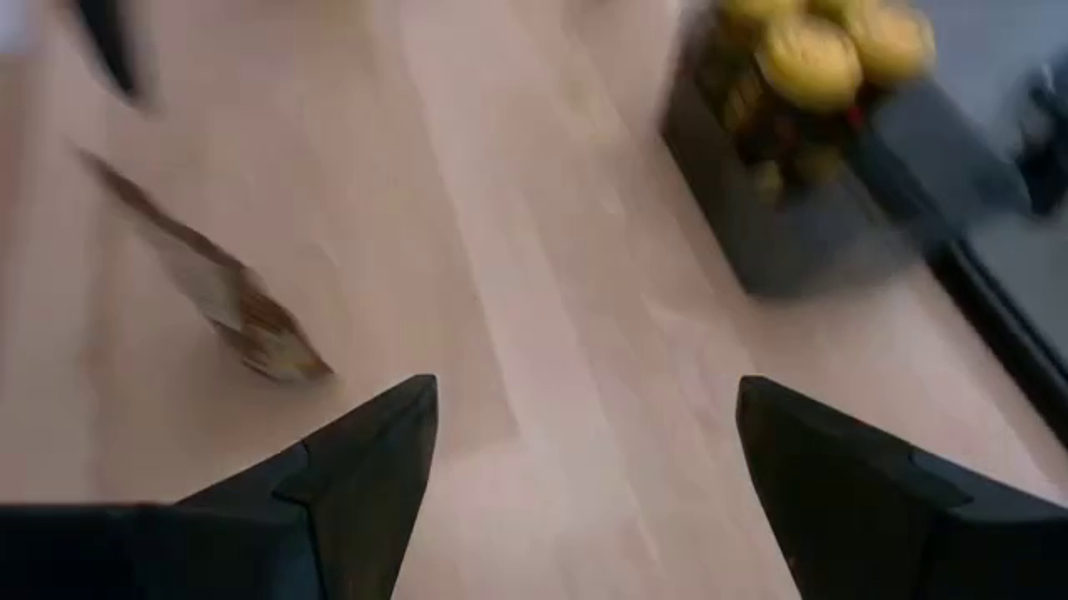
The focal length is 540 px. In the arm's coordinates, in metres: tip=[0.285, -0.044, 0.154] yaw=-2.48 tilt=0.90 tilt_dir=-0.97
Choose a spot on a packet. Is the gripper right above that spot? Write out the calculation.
Packet: pixel (212, 277)
Where the gripper would land: (533, 525)
Offset right in the picture ~ -0.129 m
Offset up in the picture ~ 0.072 m
Picture right, in the arm's axes = (cos(yaw), sin(yaw)) = (cos(-2.48), sin(-2.48)) = (-0.789, -0.614)
Picture up, in the arm's axes = (-sin(yaw), cos(yaw)) = (0.614, -0.789)
Move = offset right * picture right + offset up * picture up = -0.129 * (-0.789, -0.614) + 0.072 * (0.614, -0.789) = (0.146, 0.022) m
Goal = tip + move = (0.285, -0.044) + (0.146, 0.022) = (0.431, -0.022) m
Distance to move = sqrt(0.146**2 + 0.022**2) = 0.148 m
Lined up (within 0.02 m)? 0.148 >= 0.02, so no
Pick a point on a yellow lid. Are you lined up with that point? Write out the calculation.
Yellow lid: pixel (810, 64)
Where the gripper would land: (533, 525)
Offset right in the picture ~ 0.130 m
Offset up in the picture ~ 0.200 m
Picture right, in the arm's axes = (cos(yaw), sin(yaw)) = (cos(-2.48), sin(-2.48)) = (-0.789, -0.614)
Picture up, in the arm's axes = (-sin(yaw), cos(yaw)) = (0.614, -0.789)
Move = offset right * picture right + offset up * picture up = 0.130 * (-0.789, -0.614) + 0.200 * (0.614, -0.789) = (0.020, -0.238) m
Goal = tip + move = (0.285, -0.044) + (0.020, -0.238) = (0.305, -0.282) m
Distance to move = sqrt(0.020**2 + (-0.238)**2) = 0.239 m
Lined up (within 0.02 m)? 0.239 >= 0.02, so no
